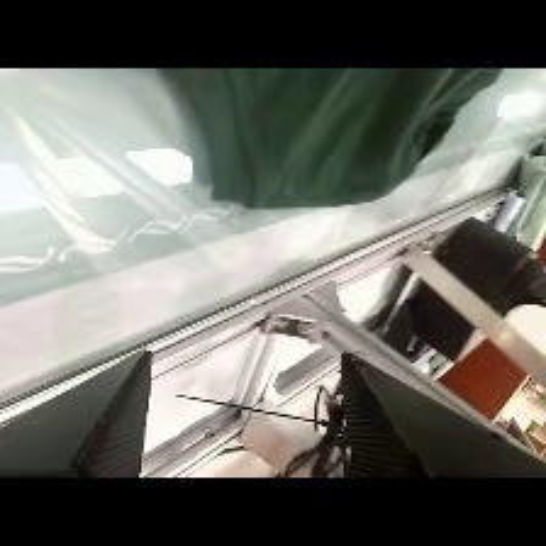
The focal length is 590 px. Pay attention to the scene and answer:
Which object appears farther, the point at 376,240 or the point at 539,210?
the point at 539,210

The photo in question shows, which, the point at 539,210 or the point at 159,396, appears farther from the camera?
the point at 539,210

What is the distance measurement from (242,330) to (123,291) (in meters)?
0.132

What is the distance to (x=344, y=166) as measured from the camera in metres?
0.347

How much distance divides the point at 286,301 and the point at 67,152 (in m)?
0.219

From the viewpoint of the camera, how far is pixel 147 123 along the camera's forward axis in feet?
0.739

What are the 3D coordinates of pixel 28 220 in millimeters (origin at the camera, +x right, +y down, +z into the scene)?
(-81, -22, 210)

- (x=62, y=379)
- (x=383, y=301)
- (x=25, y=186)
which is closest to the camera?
(x=25, y=186)

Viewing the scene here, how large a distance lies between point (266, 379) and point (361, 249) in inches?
5.09

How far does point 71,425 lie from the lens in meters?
0.082

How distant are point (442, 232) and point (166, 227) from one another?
0.381 meters

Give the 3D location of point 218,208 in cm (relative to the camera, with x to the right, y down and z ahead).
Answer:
(-1.8, -3.7, 29.2)

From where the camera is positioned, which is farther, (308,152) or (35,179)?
(308,152)

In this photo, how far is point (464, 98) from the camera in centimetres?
42.3

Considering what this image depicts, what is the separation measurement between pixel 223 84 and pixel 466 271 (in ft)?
1.384

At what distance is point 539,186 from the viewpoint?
688mm

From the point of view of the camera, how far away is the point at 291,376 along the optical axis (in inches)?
20.33

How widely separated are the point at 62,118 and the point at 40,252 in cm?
5.3

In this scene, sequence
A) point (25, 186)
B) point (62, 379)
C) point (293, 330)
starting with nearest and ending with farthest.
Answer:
1. point (25, 186)
2. point (62, 379)
3. point (293, 330)

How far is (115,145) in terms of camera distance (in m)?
0.220

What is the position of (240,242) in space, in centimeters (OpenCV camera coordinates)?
(-0.8, -2.2, 32.5)

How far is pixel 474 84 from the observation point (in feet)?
1.376

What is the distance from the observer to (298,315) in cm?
40.7
